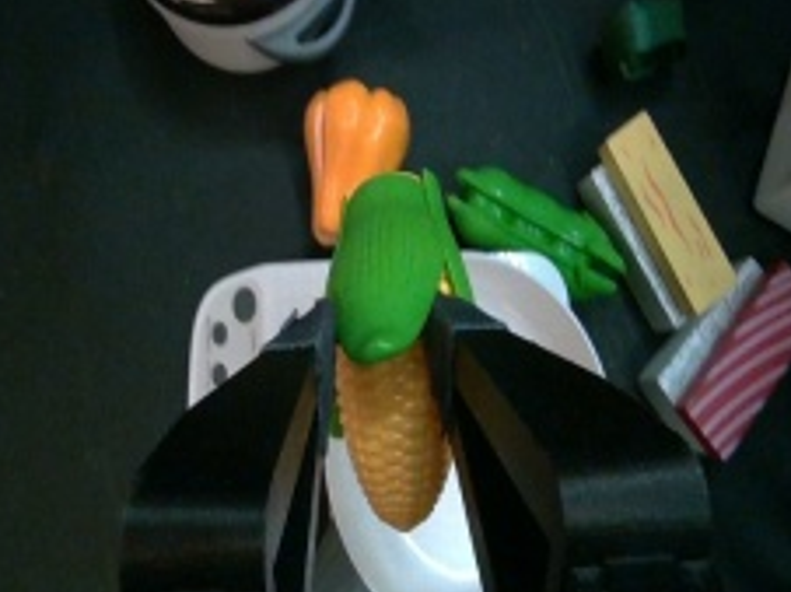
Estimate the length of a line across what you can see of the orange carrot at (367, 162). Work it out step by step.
True size: about 4.6 cm
Endpoints: (309, 162), (400, 162)
Apparent size = 400 - 309 = 91 px
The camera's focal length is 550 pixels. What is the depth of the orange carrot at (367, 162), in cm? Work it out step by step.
Distance = focal length * true size / apparent size = 550 * 4.6 / 91 = 27.8 cm
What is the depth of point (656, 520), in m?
0.071
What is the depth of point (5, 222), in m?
0.312
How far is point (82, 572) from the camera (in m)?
0.281
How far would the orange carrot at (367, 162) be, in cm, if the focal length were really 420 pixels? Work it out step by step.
Distance = focal length * true size / apparent size = 420 * 4.6 / 91 = 21.2 cm
